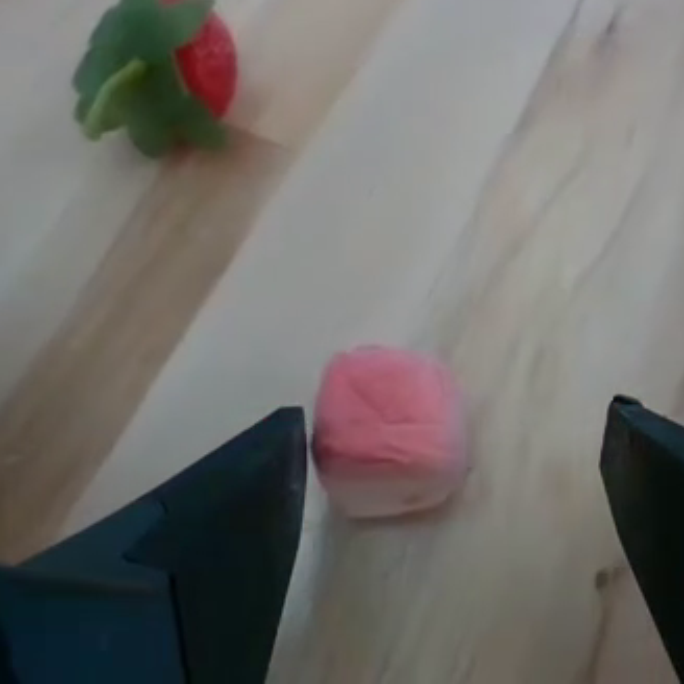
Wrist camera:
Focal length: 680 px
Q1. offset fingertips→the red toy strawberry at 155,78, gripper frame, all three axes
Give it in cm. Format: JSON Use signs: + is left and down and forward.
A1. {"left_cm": 6.0, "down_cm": -5.4, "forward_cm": 5.7}

